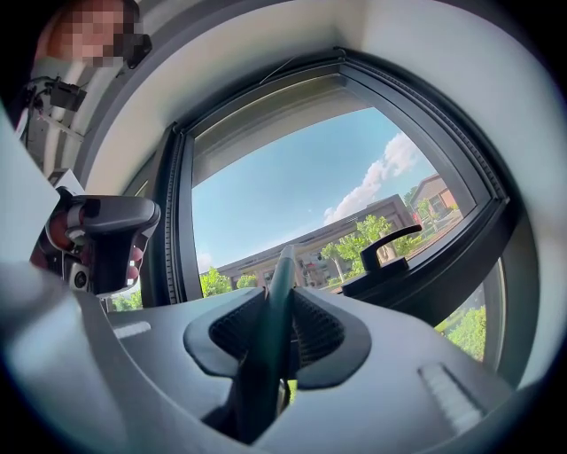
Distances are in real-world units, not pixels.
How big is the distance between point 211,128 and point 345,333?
746 mm

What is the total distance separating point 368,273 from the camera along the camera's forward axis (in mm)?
171

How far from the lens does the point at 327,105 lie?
1.411ft

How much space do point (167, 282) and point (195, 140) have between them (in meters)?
0.609

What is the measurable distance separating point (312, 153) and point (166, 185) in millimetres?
470

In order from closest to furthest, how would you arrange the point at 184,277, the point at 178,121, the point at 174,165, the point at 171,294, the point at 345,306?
1. the point at 345,306
2. the point at 171,294
3. the point at 184,277
4. the point at 174,165
5. the point at 178,121

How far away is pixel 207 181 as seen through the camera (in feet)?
1.541

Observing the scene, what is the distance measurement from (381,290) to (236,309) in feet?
0.607

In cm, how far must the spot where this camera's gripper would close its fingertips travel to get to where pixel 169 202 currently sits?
38.1

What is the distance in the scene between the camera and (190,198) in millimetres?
379

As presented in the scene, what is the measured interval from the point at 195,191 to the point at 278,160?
0.342 m

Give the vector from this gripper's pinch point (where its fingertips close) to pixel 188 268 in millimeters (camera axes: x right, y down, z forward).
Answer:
(-222, 55, 173)

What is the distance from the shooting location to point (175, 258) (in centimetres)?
26.5

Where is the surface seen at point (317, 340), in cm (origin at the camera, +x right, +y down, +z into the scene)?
(2.2, 7.3, 6.7)

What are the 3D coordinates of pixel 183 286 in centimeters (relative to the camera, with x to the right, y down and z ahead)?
(-22.5, 14.5, 25.0)

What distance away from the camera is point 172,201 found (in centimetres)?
31.3

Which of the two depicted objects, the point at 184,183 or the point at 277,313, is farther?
the point at 184,183

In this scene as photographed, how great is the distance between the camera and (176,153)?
379 millimetres

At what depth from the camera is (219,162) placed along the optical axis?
18.87 inches

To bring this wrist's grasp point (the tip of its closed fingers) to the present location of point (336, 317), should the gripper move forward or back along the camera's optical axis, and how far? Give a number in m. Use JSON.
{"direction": "back", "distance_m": 0.049}

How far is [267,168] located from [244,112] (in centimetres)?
32.9

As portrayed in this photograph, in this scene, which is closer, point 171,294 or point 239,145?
point 171,294

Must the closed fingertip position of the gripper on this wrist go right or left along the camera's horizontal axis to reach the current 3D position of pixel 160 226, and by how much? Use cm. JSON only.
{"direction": "left", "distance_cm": 30.3}

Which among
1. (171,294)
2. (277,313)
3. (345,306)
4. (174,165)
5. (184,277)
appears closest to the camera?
(345,306)

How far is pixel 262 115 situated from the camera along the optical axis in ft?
1.628

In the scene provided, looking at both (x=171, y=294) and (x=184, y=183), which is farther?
(x=184, y=183)

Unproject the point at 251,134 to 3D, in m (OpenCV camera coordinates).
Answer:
(-0.128, -0.369, 0.486)
